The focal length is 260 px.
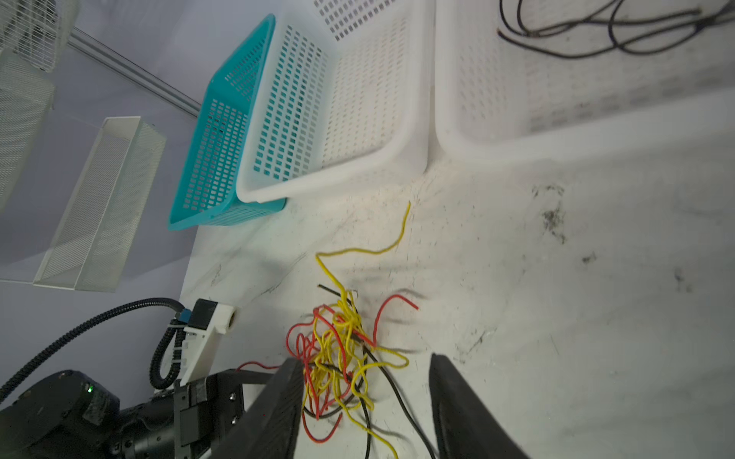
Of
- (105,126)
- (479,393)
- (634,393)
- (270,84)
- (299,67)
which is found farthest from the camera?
(105,126)

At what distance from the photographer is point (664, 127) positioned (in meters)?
0.108

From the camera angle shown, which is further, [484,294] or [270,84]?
[270,84]

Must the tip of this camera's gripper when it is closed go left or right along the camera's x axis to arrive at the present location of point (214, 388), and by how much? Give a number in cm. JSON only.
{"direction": "left", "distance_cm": 15.2}

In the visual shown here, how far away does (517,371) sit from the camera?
0.639ft

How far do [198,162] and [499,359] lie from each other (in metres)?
0.608

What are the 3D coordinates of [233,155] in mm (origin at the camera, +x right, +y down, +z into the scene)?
(-298, -144, 595)

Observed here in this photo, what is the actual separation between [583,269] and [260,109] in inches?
15.91

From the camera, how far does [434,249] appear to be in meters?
0.262

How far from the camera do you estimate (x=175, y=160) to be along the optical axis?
2.294 ft

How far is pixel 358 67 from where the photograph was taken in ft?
1.370

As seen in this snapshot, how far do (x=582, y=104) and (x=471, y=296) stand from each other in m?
0.174

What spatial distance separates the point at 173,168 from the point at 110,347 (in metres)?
0.415

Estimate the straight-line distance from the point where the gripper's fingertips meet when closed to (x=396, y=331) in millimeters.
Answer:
180

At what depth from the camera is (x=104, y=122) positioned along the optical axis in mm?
543

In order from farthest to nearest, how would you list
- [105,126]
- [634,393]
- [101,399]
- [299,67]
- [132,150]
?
[105,126], [132,150], [299,67], [101,399], [634,393]

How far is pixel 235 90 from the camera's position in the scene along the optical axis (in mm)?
600

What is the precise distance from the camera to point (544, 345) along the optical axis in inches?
7.45

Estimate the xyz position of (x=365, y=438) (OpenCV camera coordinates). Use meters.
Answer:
(0.003, 0.198, 0.251)

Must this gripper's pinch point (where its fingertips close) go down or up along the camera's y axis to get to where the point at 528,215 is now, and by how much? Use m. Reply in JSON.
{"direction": "up", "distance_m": 0.056}

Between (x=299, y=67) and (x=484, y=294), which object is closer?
(x=484, y=294)

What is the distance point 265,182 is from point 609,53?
375 millimetres

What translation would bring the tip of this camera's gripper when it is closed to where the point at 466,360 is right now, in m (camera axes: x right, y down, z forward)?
(0.088, 0.059, 0.123)

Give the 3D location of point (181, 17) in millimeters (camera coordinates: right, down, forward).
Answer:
(-360, -380, 512)

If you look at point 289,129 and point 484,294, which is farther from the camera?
point 289,129

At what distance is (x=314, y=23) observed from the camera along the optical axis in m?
0.440

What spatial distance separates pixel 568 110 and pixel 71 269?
2.693 feet
